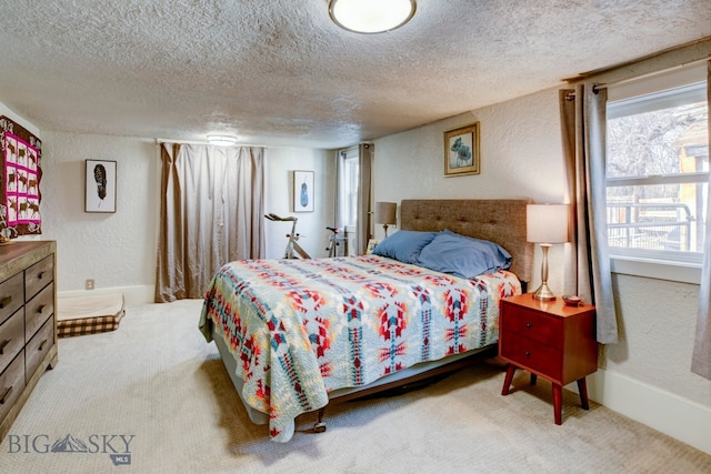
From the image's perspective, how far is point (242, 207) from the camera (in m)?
5.25

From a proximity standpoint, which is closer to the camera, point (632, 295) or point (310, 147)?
point (632, 295)

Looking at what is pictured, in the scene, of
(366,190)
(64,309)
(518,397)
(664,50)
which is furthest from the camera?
(366,190)

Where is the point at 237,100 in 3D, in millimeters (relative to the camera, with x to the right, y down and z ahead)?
(-965, -1115, 3078)

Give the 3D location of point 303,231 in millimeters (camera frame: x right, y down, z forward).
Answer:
(-795, -85, 5805)

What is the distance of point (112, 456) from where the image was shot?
6.11ft

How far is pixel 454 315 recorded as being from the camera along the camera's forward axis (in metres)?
2.48

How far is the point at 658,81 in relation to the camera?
215 centimetres

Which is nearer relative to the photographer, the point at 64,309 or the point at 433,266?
the point at 433,266

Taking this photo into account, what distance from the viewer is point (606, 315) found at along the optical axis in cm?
229

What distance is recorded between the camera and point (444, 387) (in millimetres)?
2619

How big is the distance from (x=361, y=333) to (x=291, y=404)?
0.52 metres

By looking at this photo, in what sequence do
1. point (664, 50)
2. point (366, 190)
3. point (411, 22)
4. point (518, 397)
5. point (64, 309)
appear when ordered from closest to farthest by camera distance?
point (411, 22) → point (664, 50) → point (518, 397) → point (64, 309) → point (366, 190)

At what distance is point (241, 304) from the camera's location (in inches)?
89.1

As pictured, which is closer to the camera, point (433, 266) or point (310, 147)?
point (433, 266)

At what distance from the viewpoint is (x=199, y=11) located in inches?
65.5

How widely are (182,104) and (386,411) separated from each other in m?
2.89

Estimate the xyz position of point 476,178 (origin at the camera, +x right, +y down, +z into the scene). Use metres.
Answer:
(1.10, -0.54, 3.44)

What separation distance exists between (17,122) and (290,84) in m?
2.78

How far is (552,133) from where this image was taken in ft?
8.95

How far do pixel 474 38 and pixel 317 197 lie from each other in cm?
412

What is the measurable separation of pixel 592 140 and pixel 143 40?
2.64m

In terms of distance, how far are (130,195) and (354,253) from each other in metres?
3.01
